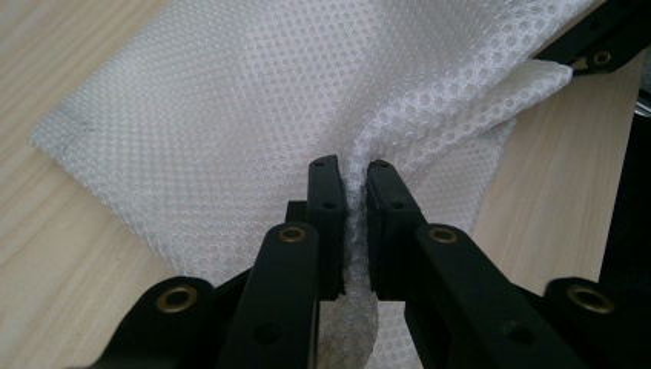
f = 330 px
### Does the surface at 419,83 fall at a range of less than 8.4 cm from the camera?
no

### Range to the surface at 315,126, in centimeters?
Estimated at 16.0 cm.

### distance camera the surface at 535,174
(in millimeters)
Somewhere near 190 mm.

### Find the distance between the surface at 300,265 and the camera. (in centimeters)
It's 6.5 cm away.

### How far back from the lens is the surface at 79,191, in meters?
Maybe 0.158 m.

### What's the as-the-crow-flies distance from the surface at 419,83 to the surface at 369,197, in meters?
It's about 0.048 m.

